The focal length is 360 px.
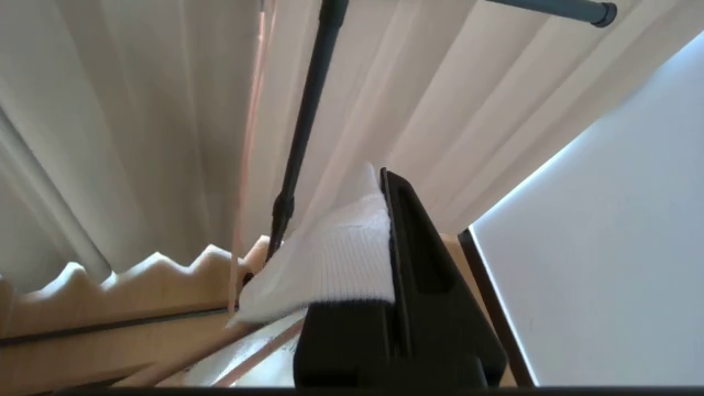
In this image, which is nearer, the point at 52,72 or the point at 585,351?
the point at 52,72

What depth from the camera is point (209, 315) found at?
1214 millimetres

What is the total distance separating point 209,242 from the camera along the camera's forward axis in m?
1.217

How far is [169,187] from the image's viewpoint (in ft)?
2.948

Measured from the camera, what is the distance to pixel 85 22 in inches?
19.70

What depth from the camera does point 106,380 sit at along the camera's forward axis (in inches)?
40.36

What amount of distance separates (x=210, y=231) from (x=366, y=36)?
0.797 meters

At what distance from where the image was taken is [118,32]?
52.6 centimetres

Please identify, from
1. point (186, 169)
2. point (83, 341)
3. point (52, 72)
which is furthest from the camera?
point (83, 341)

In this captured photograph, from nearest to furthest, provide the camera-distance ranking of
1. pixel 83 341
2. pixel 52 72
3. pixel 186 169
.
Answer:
1. pixel 52 72
2. pixel 186 169
3. pixel 83 341

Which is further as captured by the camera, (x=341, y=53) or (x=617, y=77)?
(x=617, y=77)

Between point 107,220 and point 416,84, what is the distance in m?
0.862

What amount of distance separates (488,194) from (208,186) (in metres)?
1.031

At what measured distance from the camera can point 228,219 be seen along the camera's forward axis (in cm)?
109.1

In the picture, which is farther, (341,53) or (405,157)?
(405,157)

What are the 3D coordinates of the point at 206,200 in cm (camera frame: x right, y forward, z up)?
(-40.7, 99.6, -0.6)

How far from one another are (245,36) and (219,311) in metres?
0.968

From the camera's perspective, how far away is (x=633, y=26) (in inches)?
30.47

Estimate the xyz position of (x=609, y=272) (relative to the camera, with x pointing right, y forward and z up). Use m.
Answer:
(0.770, 1.050, -0.219)

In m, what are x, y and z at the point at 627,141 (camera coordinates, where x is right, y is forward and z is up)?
(0.775, 0.989, 0.161)

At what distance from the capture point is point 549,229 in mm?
1233

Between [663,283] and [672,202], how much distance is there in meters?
0.213

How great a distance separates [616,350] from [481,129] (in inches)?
30.19
